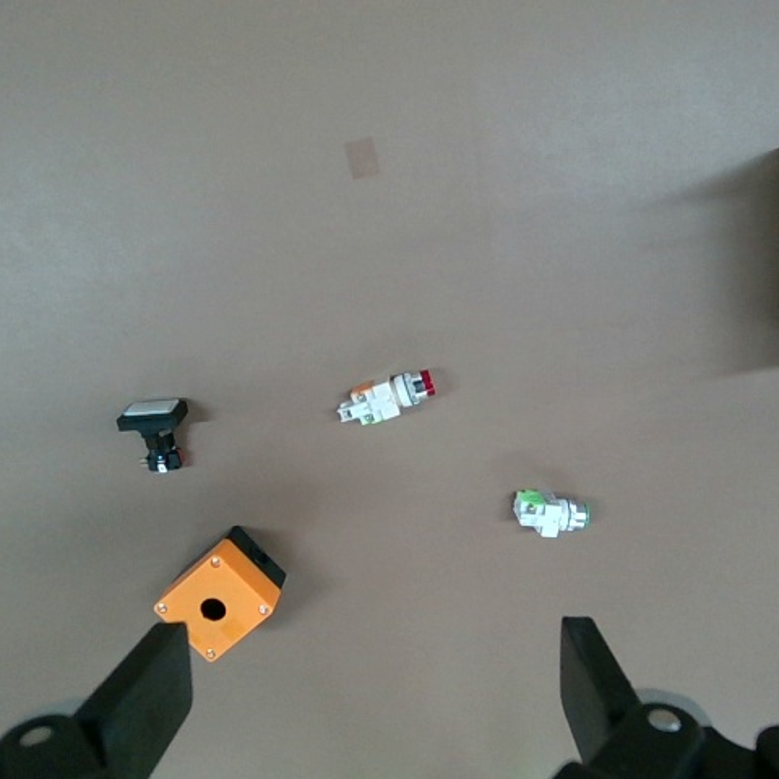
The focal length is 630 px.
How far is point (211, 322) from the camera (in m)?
0.543
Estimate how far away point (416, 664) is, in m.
0.623
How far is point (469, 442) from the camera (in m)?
0.571
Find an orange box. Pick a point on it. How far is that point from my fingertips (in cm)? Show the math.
Where the fingertips would meet: pixel (379, 634), depth: about 16.4 cm
Orange box: pixel (224, 596), depth: about 53.3 cm
Forward = object depth - fingertip depth = 53.3 - 16.4 = 36.9 cm
Right of the fingertips: about -15.5 cm
Down from the fingertips: about 10.8 cm
Straight-line distance = sqrt(forward^2 + right^2 + down^2) = sqrt(36.9^2 + (-15.5)^2 + 10.8^2) = 41.5 cm
